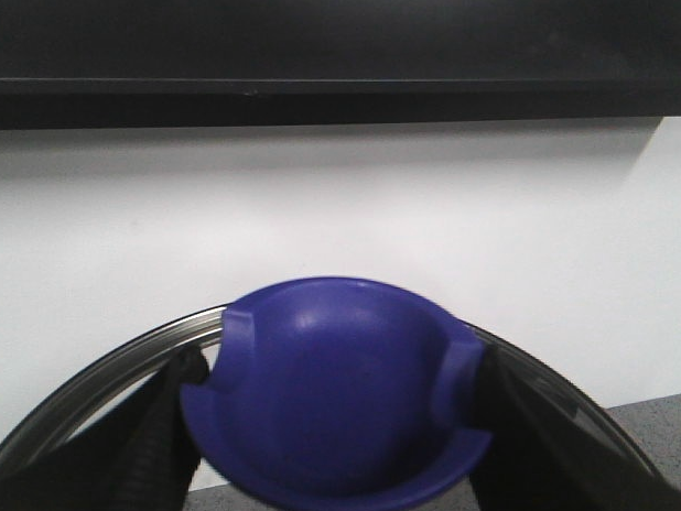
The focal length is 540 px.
> Please compute the straight-line distance between the surface at (244, 447) and the surface at (646, 344). Use millimeters. Return JSON.
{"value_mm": 506}
> Kindly provide the distance between the surface at (263, 62) and the surface at (501, 287). Use millimeters. Return JSON.
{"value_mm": 275}
> I need to know: is the surface at (244, 447) nearer the camera than the surface at (257, 120) is? Return JSON.
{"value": true}
> From where the camera sits, does the surface at (646, 344) lie nearer than the surface at (506, 188)? Return JSON.
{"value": false}
> Estimate how far from the lens the surface at (263, 62) is. Use millimeters. Return JSON.
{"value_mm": 227}
> The surface at (565, 363) is how far from the camera? Use millimeters. Return JSON.
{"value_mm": 488}
> Report the point-to-point distance between the surface at (565, 363) and the surface at (506, 188). Use millimeters. Return JSON.
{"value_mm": 194}
